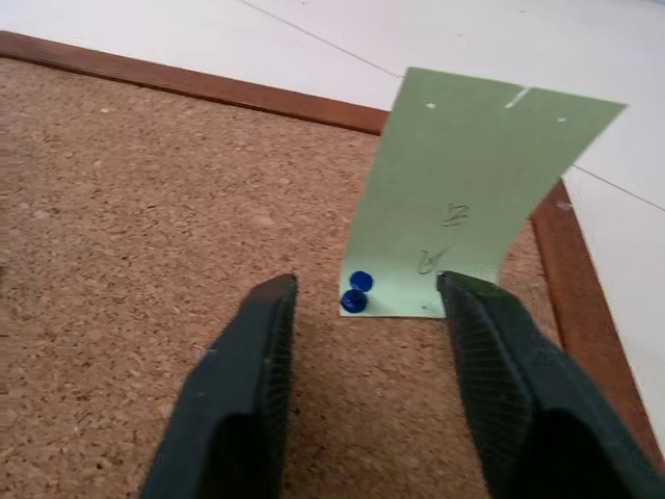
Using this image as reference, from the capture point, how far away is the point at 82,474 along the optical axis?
0.260 feet

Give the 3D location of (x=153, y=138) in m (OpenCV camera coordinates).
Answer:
(-0.064, -0.041, 0.149)

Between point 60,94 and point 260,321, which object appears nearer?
point 260,321

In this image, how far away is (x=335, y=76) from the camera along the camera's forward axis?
222 millimetres

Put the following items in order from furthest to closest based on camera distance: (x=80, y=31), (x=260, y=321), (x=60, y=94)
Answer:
1. (x=80, y=31)
2. (x=60, y=94)
3. (x=260, y=321)

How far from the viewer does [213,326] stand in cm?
10.4

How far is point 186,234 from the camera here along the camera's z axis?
0.122m

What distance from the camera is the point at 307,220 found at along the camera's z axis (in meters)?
0.133

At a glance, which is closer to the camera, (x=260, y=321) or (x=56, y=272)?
(x=260, y=321)

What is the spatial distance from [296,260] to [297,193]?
0.097 feet

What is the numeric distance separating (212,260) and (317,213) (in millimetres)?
38

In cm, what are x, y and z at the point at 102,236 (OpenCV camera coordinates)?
(-6.5, -0.4, 11.7)

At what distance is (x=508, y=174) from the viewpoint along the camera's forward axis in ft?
0.324

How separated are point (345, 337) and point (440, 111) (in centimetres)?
6.0

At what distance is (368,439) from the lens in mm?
92

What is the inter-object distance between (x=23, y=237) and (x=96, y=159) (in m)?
0.037

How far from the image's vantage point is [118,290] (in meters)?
0.106

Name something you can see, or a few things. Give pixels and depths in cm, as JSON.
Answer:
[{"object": "green note", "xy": [473, 199], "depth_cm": 10.4}, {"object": "blue pin", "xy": [356, 293], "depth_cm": 11.2}]
